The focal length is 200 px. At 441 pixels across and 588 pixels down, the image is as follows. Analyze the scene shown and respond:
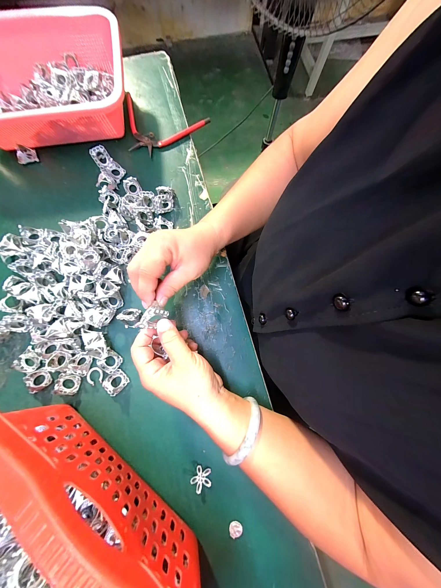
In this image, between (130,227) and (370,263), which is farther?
(130,227)

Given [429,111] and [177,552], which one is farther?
[177,552]

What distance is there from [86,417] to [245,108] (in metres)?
1.767

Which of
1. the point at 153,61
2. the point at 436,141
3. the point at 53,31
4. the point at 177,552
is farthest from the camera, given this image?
the point at 153,61

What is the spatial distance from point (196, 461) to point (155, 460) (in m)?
0.053

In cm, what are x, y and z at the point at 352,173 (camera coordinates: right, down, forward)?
(9.8, -8.9, 15.0)

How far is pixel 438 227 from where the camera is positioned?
0.111 m

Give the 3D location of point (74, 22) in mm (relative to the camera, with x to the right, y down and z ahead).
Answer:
(-233, -434, 323)

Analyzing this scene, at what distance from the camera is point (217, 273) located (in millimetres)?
315

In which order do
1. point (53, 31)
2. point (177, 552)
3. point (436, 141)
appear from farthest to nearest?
point (53, 31), point (177, 552), point (436, 141)

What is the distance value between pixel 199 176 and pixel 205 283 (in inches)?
7.55

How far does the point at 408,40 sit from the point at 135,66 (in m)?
0.495

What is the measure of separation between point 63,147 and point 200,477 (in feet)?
1.827

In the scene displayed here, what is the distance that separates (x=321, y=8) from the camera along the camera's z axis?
16.37 inches

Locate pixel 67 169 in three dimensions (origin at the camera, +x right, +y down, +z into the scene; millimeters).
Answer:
(-267, -217, 353)

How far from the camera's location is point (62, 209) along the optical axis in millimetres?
336

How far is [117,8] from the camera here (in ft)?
3.900

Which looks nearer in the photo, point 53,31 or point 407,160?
point 407,160

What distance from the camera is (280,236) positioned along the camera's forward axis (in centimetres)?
20.2

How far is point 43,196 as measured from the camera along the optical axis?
344 millimetres

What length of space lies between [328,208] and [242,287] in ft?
0.652

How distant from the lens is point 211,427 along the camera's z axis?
0.203m

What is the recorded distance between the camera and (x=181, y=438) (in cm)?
26.6
